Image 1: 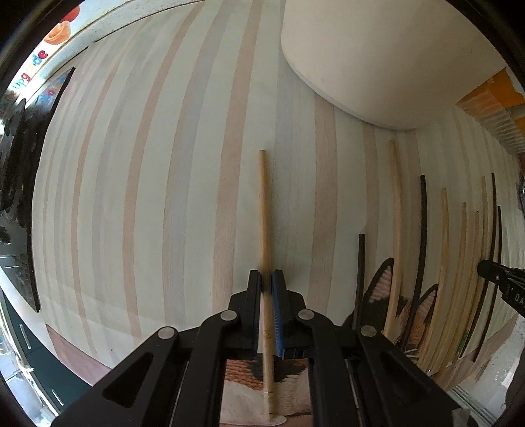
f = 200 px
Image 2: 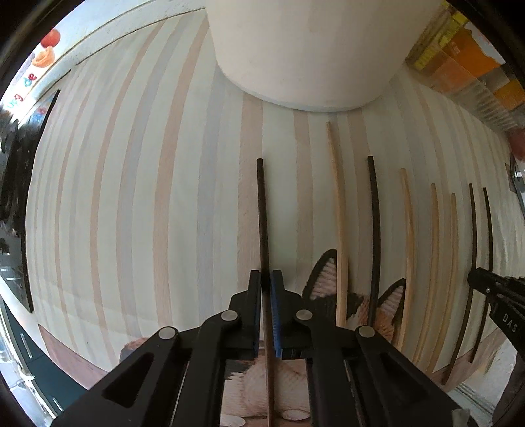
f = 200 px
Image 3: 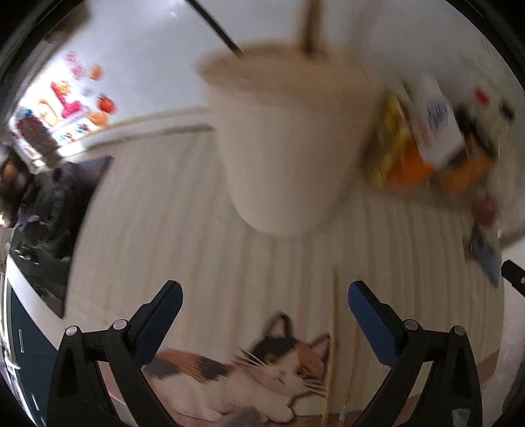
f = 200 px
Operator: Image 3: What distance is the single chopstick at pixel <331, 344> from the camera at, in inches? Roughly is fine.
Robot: 8 inches
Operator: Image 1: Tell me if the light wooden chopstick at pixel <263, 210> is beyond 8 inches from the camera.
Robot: no
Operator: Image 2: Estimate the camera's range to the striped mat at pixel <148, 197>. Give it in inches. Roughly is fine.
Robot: 5 inches
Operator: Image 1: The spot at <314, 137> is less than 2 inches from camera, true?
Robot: no
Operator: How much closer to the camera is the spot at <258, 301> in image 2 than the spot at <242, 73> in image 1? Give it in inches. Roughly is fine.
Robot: 2 inches
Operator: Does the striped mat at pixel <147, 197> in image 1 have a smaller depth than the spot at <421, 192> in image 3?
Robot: yes
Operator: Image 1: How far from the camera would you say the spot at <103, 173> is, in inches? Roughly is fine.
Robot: 5 inches
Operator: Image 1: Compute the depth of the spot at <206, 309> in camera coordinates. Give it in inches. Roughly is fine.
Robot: 5 inches
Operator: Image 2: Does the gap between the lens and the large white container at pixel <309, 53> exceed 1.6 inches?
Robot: yes
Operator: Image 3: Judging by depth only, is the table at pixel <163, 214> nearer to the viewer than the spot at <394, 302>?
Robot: no
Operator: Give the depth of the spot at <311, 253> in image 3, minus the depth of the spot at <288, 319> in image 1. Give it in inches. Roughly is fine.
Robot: 7 inches
